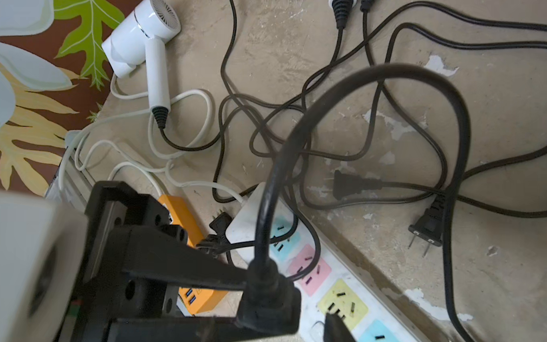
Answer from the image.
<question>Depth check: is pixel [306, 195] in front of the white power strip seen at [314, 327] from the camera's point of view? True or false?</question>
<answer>false</answer>
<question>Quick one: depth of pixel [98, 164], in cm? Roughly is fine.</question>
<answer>54 cm</answer>
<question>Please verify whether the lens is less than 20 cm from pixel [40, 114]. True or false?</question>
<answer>false</answer>
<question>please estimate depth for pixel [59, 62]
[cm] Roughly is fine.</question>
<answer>54 cm</answer>
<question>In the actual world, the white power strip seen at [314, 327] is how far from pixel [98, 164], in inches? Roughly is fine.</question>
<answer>20 in</answer>
